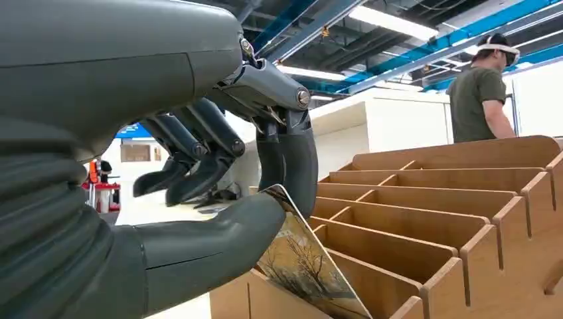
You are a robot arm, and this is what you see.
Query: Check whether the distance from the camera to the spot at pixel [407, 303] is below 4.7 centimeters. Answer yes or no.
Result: No
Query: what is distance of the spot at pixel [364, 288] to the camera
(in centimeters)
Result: 13.9 centimeters
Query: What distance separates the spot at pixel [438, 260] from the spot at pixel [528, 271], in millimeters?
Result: 47 millimeters
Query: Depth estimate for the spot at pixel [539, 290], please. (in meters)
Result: 0.136 meters
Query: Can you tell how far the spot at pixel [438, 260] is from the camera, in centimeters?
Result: 12.6 centimeters
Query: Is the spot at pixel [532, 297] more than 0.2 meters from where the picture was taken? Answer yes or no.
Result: No
